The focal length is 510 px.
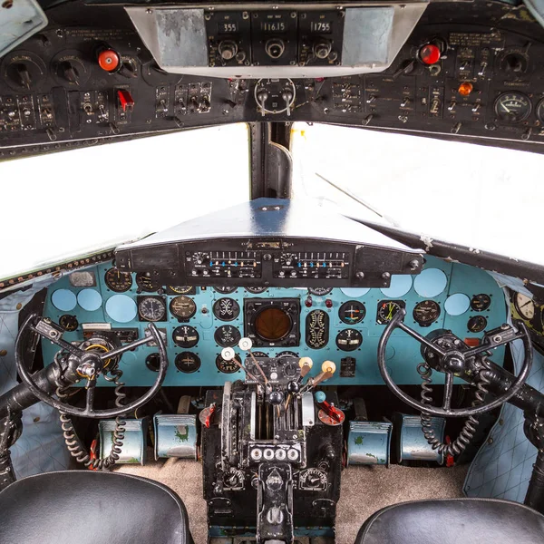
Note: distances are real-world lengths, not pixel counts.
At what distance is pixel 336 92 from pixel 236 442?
163cm

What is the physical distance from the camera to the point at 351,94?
7.37ft

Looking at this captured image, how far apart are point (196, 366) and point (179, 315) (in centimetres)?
36

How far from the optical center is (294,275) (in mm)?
2289

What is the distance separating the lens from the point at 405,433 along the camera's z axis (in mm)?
3080

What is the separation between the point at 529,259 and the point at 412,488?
5.03 ft

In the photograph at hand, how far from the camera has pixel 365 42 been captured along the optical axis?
1.56 meters

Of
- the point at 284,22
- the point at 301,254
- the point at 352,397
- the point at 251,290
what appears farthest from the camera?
the point at 352,397

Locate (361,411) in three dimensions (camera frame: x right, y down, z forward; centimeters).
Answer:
(55, 86, 313)

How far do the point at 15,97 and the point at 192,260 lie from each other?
93 cm

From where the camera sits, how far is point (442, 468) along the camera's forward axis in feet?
10.1

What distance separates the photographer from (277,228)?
222 centimetres

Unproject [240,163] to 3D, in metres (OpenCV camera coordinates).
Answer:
(-0.18, -0.61, 2.87)

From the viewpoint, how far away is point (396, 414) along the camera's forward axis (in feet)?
10.3

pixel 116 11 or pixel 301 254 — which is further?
pixel 301 254

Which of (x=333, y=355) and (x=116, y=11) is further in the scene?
(x=333, y=355)

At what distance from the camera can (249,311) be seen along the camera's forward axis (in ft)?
8.96

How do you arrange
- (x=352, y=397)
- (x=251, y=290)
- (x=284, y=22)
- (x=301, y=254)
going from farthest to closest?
(x=352, y=397), (x=251, y=290), (x=301, y=254), (x=284, y=22)

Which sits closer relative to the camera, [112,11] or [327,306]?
[112,11]

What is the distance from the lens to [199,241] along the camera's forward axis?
7.16ft

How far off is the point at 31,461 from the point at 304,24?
8.14 feet

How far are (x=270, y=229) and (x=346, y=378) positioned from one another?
3.87ft

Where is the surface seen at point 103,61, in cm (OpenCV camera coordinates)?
(-65, -81, 196)
